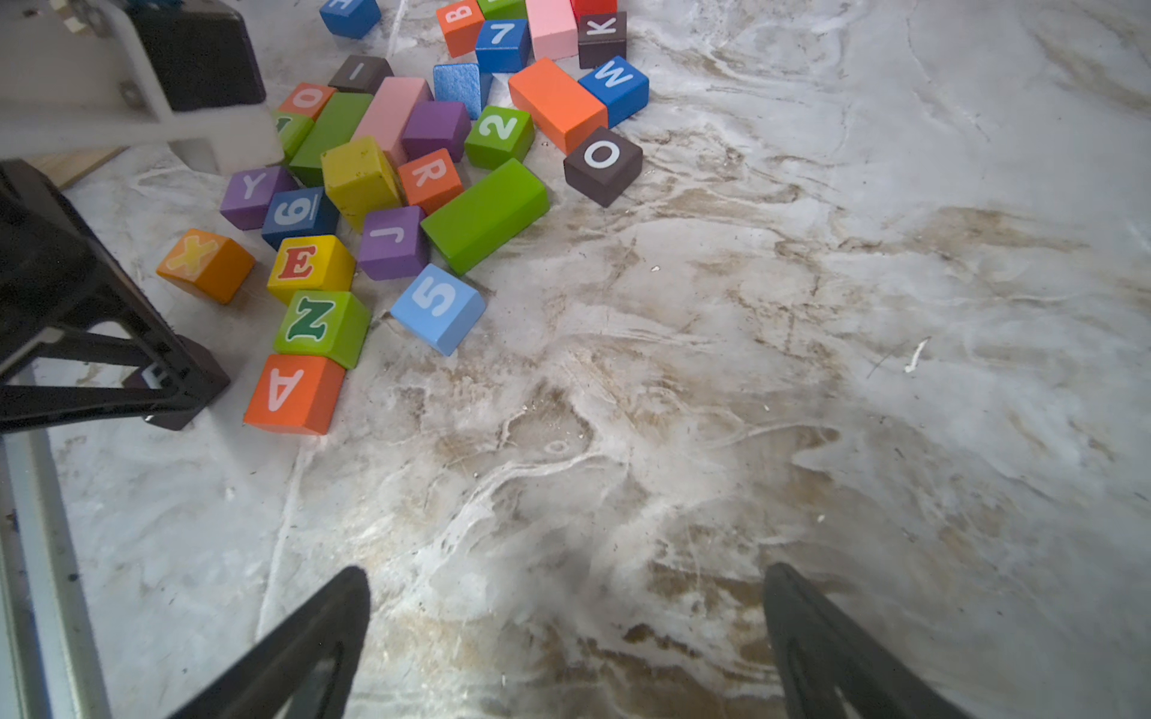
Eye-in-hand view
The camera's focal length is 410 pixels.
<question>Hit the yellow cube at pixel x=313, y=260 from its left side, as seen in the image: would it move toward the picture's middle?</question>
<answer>yes</answer>
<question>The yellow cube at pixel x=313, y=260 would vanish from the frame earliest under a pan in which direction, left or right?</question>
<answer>right</answer>
